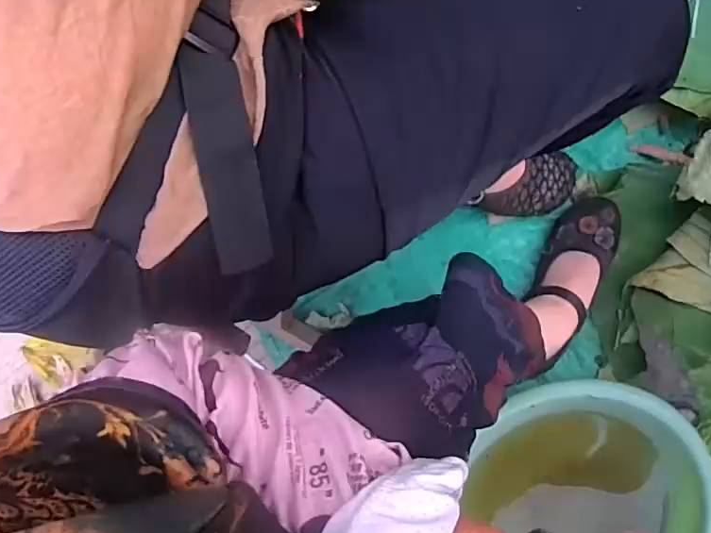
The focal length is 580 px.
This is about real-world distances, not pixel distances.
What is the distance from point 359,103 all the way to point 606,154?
487mm

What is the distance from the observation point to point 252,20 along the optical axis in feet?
0.98

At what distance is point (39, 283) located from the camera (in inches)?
12.16

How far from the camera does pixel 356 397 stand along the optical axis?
29.6cm

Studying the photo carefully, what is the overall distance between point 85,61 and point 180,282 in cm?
13.8

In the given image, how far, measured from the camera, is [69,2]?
219mm

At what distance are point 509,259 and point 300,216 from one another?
17.17 inches

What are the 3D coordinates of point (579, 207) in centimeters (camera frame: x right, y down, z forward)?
(27.9, -6.4, 67.8)

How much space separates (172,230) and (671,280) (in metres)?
0.51

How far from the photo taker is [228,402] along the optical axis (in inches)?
10.93

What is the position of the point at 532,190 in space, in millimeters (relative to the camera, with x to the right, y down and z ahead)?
(218, -86, 682)

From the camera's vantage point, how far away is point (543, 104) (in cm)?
32.9

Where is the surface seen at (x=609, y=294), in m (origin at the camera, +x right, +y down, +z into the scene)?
(0.312, 0.045, 0.664)

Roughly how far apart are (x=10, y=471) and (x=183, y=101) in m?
0.20

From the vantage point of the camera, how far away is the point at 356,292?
2.525 feet

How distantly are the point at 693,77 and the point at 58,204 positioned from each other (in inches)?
27.21

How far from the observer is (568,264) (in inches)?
25.31

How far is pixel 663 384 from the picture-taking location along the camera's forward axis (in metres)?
0.56
